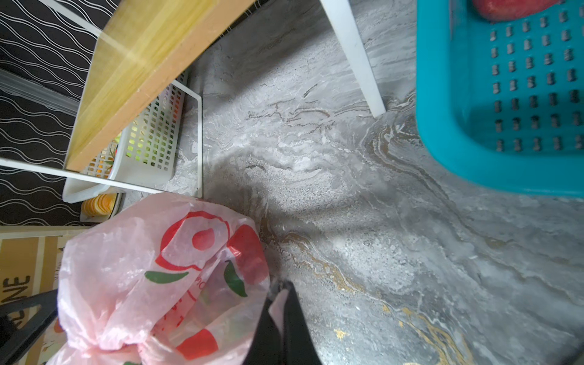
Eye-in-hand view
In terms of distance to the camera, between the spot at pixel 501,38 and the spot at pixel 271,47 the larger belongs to the spot at pixel 271,47.
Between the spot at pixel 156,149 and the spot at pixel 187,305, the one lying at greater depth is the spot at pixel 156,149.
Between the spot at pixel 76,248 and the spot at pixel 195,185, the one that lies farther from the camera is the spot at pixel 195,185.
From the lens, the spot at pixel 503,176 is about 0.075 m away.
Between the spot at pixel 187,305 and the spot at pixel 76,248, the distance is 0.098 m.
